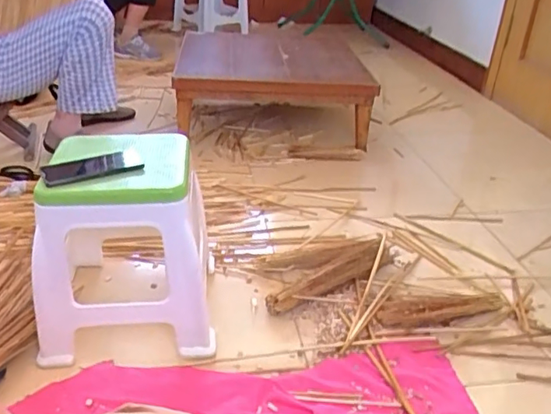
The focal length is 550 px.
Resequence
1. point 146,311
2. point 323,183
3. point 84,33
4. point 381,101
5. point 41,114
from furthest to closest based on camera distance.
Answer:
point 381,101 → point 41,114 → point 323,183 → point 84,33 → point 146,311

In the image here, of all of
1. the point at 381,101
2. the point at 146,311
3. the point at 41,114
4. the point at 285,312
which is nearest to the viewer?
the point at 146,311

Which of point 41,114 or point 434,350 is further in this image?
point 41,114

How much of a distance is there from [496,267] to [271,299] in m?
0.589

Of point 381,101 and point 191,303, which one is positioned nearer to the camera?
point 191,303

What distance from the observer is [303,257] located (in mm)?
1282

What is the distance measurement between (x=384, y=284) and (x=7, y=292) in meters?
0.788

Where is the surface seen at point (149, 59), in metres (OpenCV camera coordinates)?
(-0.638, -0.744, 2.776)

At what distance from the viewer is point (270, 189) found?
1664 millimetres

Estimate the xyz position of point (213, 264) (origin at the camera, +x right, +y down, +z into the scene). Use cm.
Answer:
(-14.0, 13.1, 124.3)

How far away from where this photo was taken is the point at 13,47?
4.891ft

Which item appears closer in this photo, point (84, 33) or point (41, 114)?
point (84, 33)

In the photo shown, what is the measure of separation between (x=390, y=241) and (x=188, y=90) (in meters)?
0.846

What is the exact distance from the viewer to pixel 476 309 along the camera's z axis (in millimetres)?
1160

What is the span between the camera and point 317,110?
80.94 inches

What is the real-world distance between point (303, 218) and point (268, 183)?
0.218 meters

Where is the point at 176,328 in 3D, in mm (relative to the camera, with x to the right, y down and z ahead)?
(-182, 222, 1009)

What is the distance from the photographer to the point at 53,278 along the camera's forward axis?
91.4 centimetres

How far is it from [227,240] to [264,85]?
2.085 feet

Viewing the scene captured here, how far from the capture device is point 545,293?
1266 mm

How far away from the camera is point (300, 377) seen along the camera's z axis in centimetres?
98.3

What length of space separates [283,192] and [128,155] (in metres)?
0.710

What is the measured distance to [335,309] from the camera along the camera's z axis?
116.7cm
